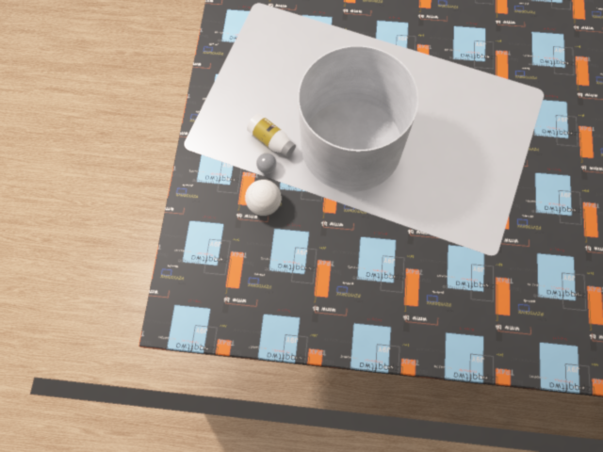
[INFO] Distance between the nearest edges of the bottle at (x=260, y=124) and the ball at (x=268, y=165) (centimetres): 1.0 cm
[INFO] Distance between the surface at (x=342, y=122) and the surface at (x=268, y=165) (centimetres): 18.0 cm
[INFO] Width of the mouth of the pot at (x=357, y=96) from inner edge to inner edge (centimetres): 19.9 cm
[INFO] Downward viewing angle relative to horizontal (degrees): 71 deg
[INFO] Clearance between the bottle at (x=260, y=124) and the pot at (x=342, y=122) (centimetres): 1.0 cm
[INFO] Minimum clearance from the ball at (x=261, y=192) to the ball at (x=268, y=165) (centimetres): 2.5 cm
